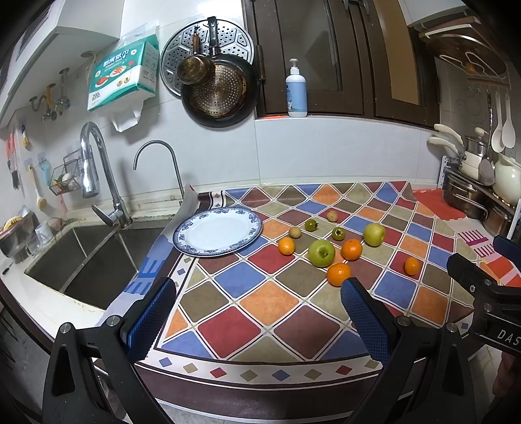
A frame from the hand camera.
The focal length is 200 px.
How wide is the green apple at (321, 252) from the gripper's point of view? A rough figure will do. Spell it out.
two inches

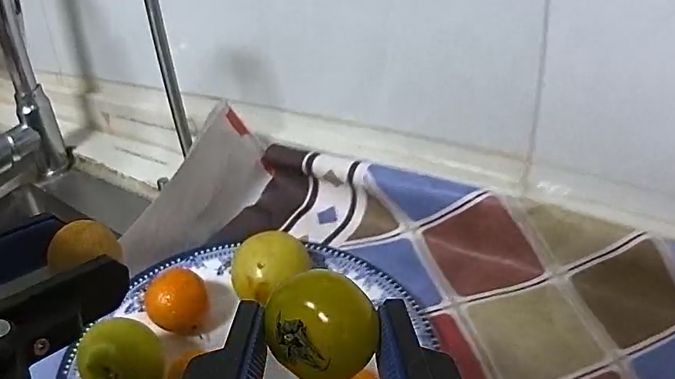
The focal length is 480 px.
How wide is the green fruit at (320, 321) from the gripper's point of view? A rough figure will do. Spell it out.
one inch

